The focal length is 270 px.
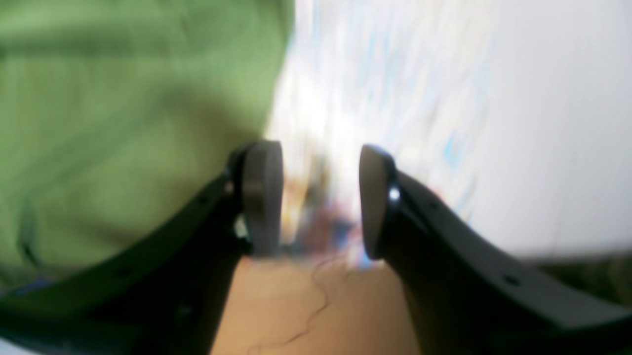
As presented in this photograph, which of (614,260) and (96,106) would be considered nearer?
(96,106)

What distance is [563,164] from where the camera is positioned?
8.96 inches

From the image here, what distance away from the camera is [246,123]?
0.19 metres

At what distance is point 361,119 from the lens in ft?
0.64

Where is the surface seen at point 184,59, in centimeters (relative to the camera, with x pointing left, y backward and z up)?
(8.5, -17.4, 7.6)

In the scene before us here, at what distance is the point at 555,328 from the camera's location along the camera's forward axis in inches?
1.63

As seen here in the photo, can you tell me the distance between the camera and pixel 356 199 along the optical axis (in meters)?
0.20

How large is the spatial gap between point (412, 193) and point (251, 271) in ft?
0.52

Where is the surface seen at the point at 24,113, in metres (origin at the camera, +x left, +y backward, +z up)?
(0.182, -0.166, 0.041)

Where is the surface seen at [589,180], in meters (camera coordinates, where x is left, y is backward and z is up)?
(-0.240, -0.235, -0.002)

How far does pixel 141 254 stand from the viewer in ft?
0.20

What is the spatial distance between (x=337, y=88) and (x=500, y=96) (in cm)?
12.9

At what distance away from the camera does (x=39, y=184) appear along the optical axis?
0.571 ft

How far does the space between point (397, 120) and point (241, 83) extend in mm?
113

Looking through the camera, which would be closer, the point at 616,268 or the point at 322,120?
the point at 322,120

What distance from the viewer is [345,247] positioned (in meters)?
0.21

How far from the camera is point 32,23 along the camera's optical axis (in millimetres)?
159

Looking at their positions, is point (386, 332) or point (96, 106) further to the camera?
point (386, 332)

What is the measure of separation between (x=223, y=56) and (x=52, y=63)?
10.3 centimetres

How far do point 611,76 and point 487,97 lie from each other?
117mm

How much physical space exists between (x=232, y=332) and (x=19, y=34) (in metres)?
0.24
